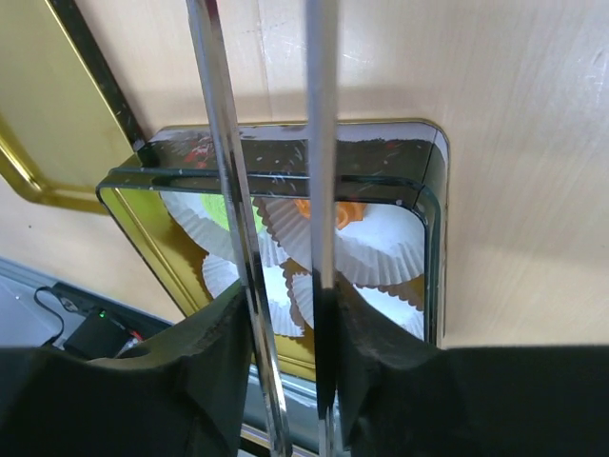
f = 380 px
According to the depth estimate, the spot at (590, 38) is 11.8 centimetres from the camera.
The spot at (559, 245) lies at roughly 17.5 centimetres from the camera.
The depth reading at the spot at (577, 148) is 14.2 centimetres.
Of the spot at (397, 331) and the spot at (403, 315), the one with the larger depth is the spot at (403, 315).
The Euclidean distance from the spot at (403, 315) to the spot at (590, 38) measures 14.9 centimetres.
